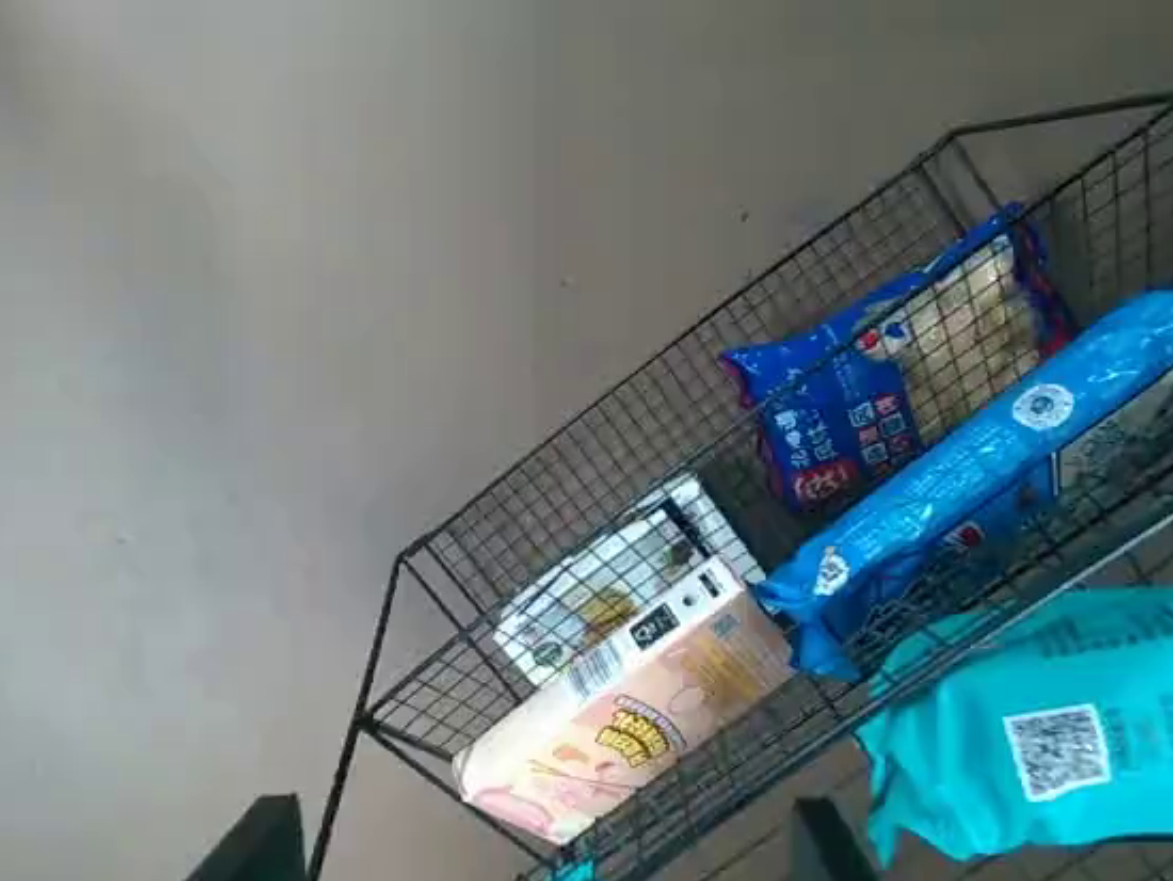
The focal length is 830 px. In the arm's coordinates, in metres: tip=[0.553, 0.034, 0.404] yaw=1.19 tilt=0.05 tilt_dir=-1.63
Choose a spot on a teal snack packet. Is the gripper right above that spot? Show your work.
Teal snack packet: pixel (1118, 713)
Where the gripper would land: (613, 529)
Offset right in the picture ≈ 0.100 m
Offset up in the picture ≈ 0.021 m, ignoring height (the point only appears below the landing spot because of the viewpoint)
Picture right, in the arm's axes = (cos(yaw), sin(yaw)) = (cos(1.19), sin(1.19)) = (0.372, 0.928)
Picture up, in the arm's axes = (-sin(yaw), cos(yaw)) = (-0.928, 0.372)
Move = offset right × picture right + offset up × picture up = 0.100 × (0.372, 0.928) + 0.021 × (-0.928, 0.372) = (0.018, 0.101) m
New position = tip + move = (0.553, 0.034) + (0.018, 0.101) = (0.571, 0.135) m
Length of the move = √(0.018² + 0.101²) = 0.103 m
Lined up (within 0.02 m)? 0.103 ≥ 0.02, so no
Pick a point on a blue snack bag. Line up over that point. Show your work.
Blue snack bag: pixel (1137, 342)
Where the gripper would land: (613, 529)
Offset right in the picture ≈ 0.212 m
Offset up in the picture ≈ 0.099 m
Picture right, in the arm's axes = (cos(yaw), sin(yaw)) = (cos(1.19), sin(1.19)) = (0.372, 0.928)
Picture up, in the arm's axes = (-sin(yaw), cos(yaw)) = (-0.928, 0.372)
Move = offset right × picture right + offset up × picture up = 0.212 × (0.372, 0.928) + 0.099 × (-0.928, 0.372) = (-0.013, 0.234) m
New position = tip + move = (0.553, 0.034) + (-0.013, 0.234) = (0.540, 0.268) m
Length of the move = √((-0.013)² + 0.234²) = 0.234 m
Already lined up (within 0.02 m)? 0.234 ≥ 0.02, so no
